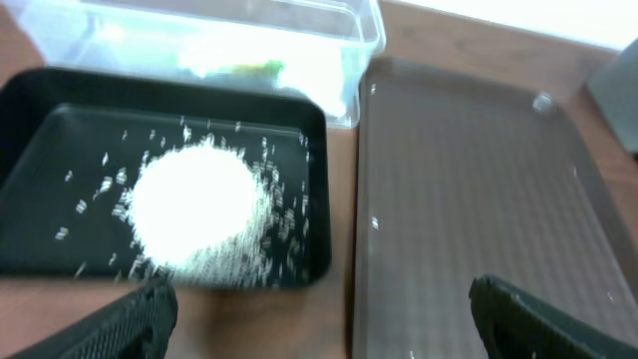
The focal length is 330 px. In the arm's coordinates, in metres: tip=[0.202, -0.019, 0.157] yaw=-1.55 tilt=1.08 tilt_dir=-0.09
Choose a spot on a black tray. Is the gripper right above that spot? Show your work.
Black tray: at (70, 110)
Where the gripper would land: (270, 357)
Offset right in the image: about -0.213 m
Offset up in the image: about 0.203 m
Image right, in the arm's axes = (cos(yaw), sin(yaw)) = (cos(-1.55), sin(-1.55)) = (0.021, -1.000)
Image up, in the arm's axes = (-sin(yaw), cos(yaw)) = (1.000, 0.021)
Move = offset right * image right + offset up * image up = -0.213 * (0.021, -1.000) + 0.203 * (1.000, 0.021) = (0.199, 0.217) m
New position = tip + move = (0.202, -0.019) + (0.199, 0.217) = (0.401, 0.198) m
Length of the move = sqrt(0.199^2 + 0.217^2) = 0.294 m
Lined up (within 0.02 m)? 0.294 >= 0.02, so no
